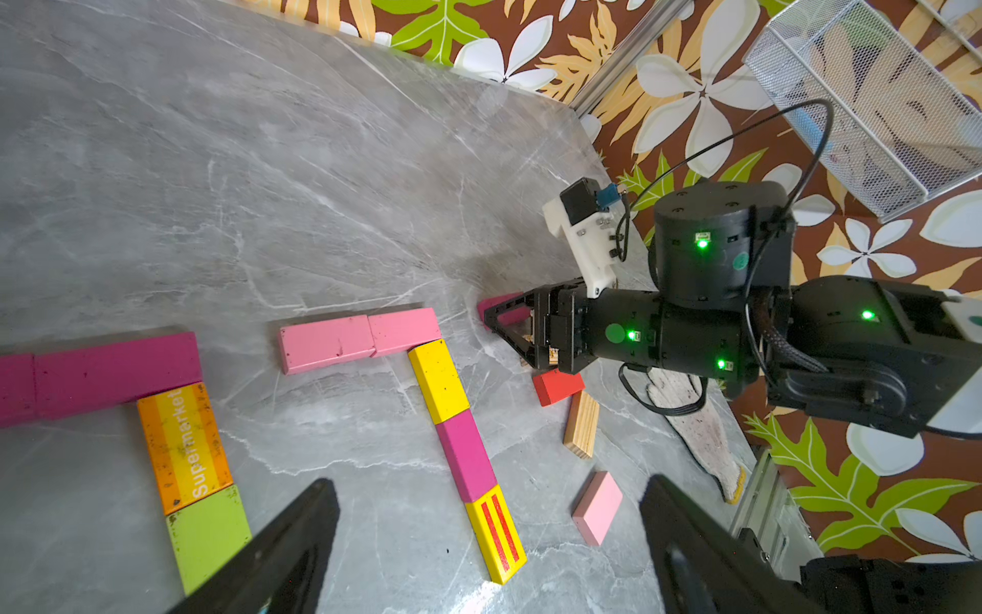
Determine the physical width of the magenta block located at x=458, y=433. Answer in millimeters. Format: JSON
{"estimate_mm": 31}
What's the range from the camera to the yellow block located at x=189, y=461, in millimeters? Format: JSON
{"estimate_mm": 182}
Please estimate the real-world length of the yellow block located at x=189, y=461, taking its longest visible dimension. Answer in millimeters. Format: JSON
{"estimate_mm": 56}
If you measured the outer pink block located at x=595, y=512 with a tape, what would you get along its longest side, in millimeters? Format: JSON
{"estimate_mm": 62}
